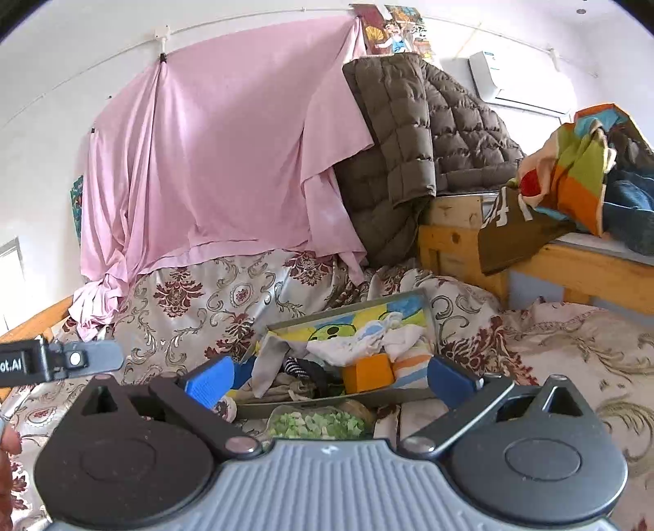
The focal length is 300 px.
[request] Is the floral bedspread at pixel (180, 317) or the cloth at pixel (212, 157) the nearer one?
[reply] Comparing how far the floral bedspread at pixel (180, 317) and the cloth at pixel (212, 157) are from the camera, the nearer is the floral bedspread.
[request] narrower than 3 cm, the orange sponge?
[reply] No
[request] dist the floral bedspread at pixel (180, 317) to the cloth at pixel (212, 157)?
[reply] Measured in 3D, the distance from the floral bedspread at pixel (180, 317) to the cloth at pixel (212, 157) is 65.3 cm.
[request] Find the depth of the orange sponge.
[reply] From the lens, the orange sponge is about 34.9 cm away.
